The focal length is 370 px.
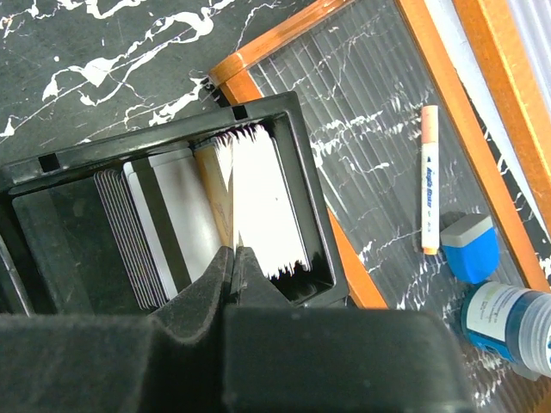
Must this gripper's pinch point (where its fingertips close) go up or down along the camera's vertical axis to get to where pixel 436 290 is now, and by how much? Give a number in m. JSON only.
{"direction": "down", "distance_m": 0.059}

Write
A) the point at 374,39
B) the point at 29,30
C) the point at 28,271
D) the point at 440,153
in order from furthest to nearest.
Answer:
1. the point at 440,153
2. the point at 374,39
3. the point at 29,30
4. the point at 28,271

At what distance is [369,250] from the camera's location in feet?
1.06

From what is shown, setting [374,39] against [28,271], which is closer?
[28,271]

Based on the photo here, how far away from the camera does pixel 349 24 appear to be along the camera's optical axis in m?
0.30

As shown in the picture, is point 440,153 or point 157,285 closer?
point 157,285

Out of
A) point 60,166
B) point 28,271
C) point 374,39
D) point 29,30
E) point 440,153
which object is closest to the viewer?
point 60,166

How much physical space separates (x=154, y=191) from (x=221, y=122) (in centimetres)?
6.6

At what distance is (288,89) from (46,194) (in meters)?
0.18

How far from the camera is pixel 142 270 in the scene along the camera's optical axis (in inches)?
8.53

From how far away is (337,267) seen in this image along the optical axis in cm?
22.4

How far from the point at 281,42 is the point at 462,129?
0.675 feet

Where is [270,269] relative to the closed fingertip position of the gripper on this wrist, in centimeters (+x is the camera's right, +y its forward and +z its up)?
(1.3, 7.5, -1.9)

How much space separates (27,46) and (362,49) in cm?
23.9

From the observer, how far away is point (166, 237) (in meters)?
0.22

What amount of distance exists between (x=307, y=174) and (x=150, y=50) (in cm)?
13.3

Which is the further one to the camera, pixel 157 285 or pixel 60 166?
pixel 157 285

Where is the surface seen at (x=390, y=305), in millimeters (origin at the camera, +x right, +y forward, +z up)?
(101, 334, -87)

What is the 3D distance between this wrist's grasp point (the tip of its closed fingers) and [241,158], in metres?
0.08

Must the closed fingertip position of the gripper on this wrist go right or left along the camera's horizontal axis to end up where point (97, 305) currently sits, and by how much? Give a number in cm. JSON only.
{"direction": "left", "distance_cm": 8.7}

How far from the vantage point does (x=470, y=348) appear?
37.9 centimetres

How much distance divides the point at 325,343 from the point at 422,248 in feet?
1.11

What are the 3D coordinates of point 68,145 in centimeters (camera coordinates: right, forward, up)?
(-12.6, 22.0, 3.7)

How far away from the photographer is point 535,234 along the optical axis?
0.41m

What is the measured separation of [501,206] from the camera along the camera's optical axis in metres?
0.37

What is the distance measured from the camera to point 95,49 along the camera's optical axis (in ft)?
0.74

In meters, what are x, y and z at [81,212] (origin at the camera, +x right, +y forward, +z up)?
(-0.110, 0.205, -0.004)
